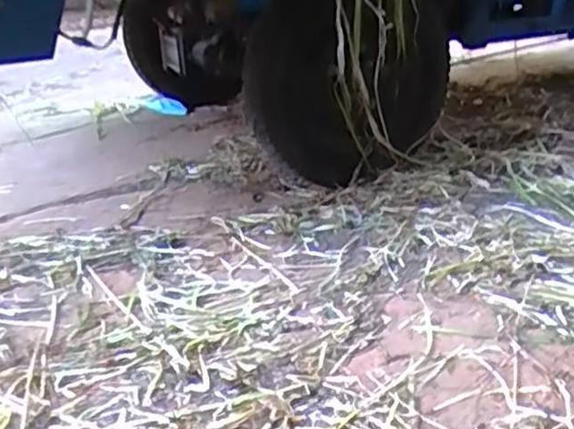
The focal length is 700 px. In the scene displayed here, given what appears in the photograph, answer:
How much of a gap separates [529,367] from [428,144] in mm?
950

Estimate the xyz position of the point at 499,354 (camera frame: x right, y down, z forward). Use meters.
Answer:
(0.312, 0.206, 1.006)

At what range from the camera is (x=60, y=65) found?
231.3cm

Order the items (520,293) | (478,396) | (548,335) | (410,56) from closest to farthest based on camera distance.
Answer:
(478,396)
(548,335)
(520,293)
(410,56)

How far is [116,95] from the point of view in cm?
252.2

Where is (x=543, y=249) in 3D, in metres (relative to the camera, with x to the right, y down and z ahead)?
(0.472, 0.065, 1.263)

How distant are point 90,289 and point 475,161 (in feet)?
3.213

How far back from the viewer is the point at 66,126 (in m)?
2.366

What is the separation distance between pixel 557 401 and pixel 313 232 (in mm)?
654

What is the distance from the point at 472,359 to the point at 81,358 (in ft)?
1.922

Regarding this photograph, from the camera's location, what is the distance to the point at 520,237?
1302 mm

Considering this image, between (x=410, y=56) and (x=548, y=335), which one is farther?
(x=410, y=56)

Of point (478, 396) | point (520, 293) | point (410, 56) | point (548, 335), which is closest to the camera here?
point (478, 396)

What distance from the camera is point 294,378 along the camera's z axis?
3.240ft

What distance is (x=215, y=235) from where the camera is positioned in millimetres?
1464

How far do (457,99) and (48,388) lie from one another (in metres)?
1.800

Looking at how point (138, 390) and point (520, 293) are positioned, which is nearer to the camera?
point (138, 390)

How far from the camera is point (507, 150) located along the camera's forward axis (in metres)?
1.775

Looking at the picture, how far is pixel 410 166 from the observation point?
5.499 feet

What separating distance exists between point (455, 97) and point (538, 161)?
0.796 meters

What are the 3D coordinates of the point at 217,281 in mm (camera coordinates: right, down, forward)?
(-126, 123, 1291)

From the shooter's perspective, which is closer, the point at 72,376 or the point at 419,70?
the point at 72,376

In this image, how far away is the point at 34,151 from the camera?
2309 mm
